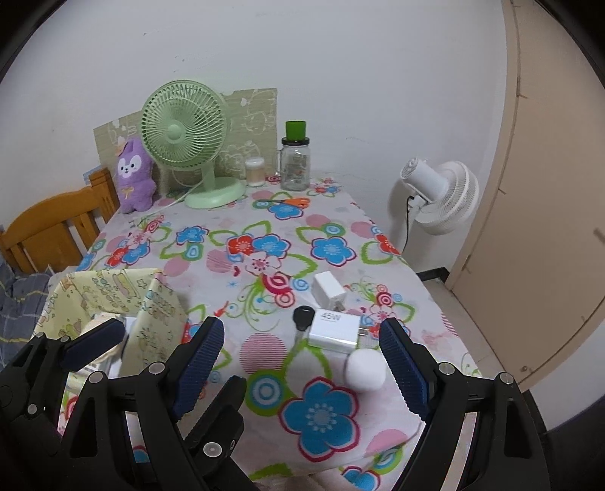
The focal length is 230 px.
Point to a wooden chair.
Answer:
[49,227]

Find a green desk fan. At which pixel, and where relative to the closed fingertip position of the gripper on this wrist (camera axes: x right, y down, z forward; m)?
(185, 128), offset (-0.229, -0.295, 0.240)

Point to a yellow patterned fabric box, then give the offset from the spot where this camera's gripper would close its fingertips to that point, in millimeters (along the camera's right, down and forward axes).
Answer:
[159,306], offset (-153, 15, 85)

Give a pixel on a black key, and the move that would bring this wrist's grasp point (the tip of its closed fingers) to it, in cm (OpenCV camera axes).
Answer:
(303, 315), offset (0.2, 3.8, 17.1)

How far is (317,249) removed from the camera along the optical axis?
16.22 inches

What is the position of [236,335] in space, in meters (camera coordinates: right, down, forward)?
(-0.082, 0.097, 0.278)

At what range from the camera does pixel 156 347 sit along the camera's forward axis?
0.193 meters

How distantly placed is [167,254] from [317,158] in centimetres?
53.5

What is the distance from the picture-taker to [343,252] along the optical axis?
1.335 feet

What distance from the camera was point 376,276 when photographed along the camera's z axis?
14.20 inches

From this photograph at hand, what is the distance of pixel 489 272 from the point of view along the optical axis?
0.931 meters

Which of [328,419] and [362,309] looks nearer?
[328,419]

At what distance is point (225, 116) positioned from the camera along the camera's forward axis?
1.263 feet

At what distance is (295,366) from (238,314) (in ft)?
0.357

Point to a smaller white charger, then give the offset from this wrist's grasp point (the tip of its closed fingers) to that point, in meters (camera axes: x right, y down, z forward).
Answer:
(328, 289), offset (0.034, 0.002, 0.162)

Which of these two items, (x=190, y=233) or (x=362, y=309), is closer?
(x=362, y=309)

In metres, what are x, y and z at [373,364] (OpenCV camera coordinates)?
(0.081, 0.118, 0.232)

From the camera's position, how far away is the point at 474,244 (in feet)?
3.345

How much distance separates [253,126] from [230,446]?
704mm

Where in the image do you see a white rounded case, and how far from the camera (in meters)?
(366, 370), 0.229 meters

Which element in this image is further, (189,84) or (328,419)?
(189,84)

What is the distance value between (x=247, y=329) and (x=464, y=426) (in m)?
0.307

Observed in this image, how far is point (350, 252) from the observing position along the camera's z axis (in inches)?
16.03
